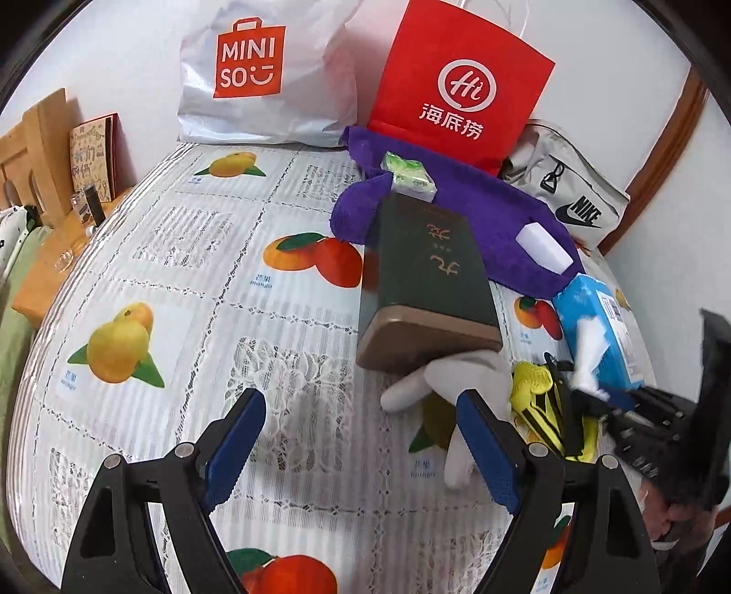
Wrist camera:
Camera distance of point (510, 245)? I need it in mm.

Approx. 323 millimeters.

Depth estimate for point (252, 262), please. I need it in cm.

Approx. 20.7 centimeters.

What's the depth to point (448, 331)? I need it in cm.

Approx. 14.4 centimeters.

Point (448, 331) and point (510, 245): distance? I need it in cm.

Approx. 25.4 centimeters.

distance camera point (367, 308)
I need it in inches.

Approx. 6.9 inches.

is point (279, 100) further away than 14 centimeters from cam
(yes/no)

Yes.

